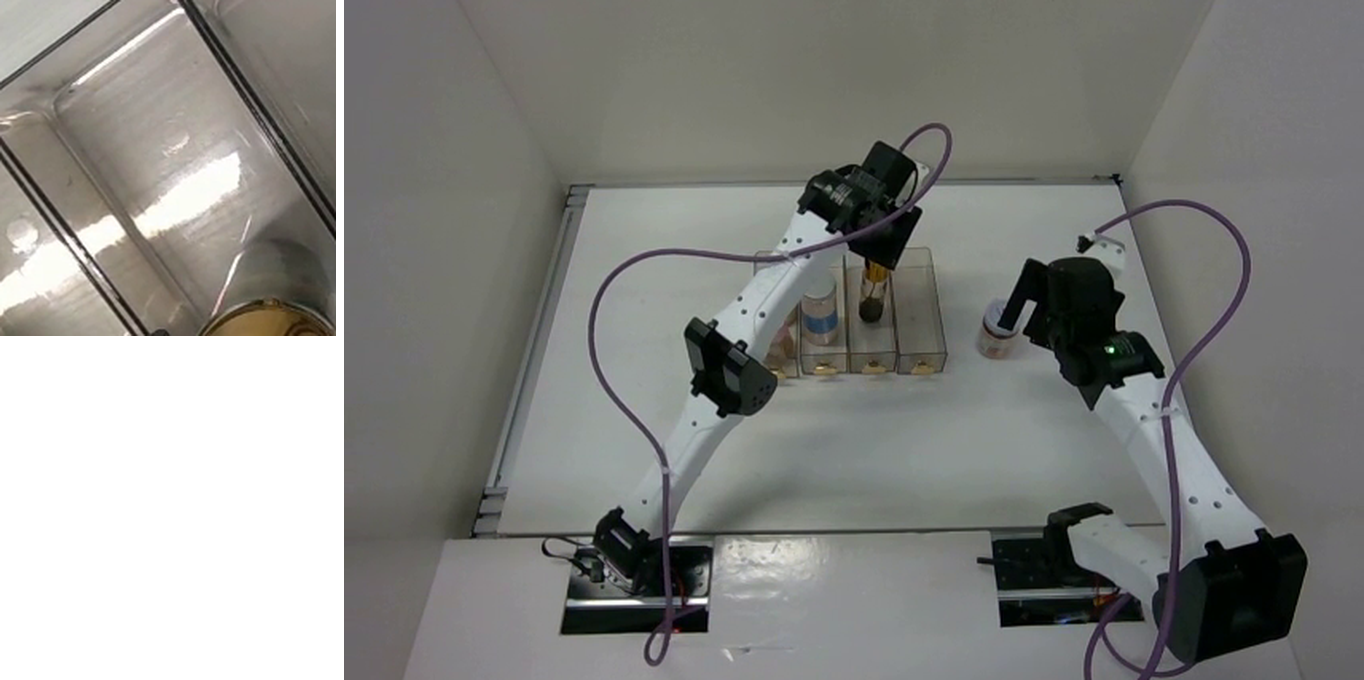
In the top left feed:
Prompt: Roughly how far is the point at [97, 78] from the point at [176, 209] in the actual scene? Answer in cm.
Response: 6.2

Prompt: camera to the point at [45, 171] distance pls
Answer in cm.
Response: 30.3

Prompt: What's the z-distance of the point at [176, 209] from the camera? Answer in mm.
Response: 295

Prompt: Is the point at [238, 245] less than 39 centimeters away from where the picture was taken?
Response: Yes

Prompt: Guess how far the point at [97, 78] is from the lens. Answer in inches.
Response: 11.6

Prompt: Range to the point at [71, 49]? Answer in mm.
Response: 292

